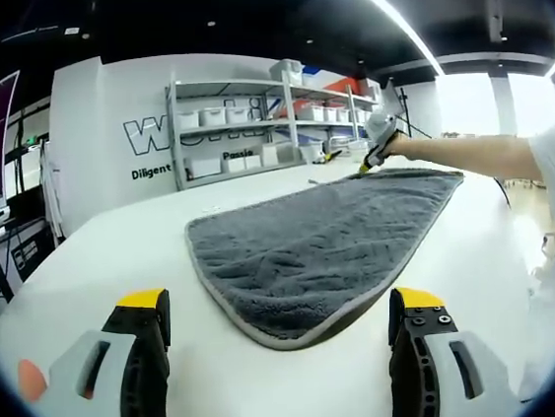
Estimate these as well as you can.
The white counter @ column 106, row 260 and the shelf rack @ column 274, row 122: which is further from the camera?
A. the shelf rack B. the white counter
A.
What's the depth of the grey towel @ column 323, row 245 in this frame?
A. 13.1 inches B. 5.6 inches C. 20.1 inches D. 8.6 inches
D.
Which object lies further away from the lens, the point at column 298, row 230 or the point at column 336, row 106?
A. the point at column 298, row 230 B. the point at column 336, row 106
B.
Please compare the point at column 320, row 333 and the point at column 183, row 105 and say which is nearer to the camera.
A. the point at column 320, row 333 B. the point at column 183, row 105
A.
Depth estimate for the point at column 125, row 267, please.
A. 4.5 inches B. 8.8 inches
B.
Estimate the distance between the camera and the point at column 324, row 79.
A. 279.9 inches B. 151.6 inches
B.
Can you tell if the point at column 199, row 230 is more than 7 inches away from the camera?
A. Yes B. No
A.
